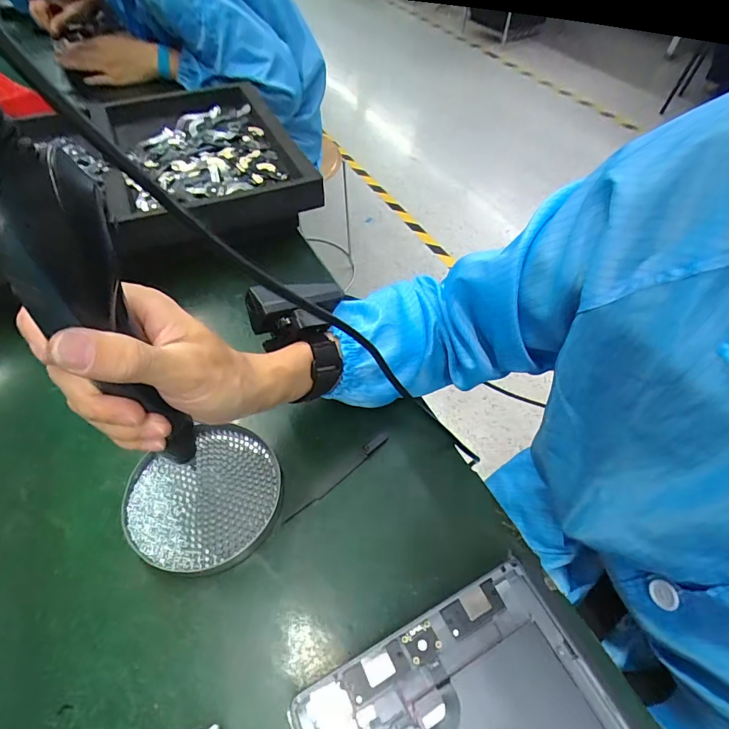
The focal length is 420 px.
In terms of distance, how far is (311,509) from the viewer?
0.333 metres

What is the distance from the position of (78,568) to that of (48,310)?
22.1 cm

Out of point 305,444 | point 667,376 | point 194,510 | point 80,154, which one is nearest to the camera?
point 667,376

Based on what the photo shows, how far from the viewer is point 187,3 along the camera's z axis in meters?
0.627

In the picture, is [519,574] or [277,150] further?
[277,150]

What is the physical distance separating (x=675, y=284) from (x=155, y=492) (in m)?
0.367

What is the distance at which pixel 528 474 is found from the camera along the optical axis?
19.92 inches

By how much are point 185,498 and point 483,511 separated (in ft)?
0.776

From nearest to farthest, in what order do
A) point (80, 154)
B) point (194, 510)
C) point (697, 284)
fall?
point (697, 284) < point (194, 510) < point (80, 154)

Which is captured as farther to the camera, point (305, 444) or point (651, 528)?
point (305, 444)

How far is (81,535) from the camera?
12.40 inches

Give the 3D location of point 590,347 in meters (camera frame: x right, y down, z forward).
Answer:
(0.146, -0.011, 0.269)

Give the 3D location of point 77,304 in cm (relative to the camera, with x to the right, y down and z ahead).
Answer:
(-12.1, -2.5, 17.6)

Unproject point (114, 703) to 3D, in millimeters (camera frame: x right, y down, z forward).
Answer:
(-154, 208, 256)

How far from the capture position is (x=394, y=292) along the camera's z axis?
0.362m

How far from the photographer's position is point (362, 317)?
13.41 inches

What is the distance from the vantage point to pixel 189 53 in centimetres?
71.9

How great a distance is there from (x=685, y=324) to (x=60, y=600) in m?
0.422

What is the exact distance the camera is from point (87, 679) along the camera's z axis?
263mm

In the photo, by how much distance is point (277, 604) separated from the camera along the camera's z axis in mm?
290

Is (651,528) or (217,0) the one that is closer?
(651,528)

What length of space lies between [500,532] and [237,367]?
23.6 centimetres

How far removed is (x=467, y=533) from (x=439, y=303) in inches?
7.65
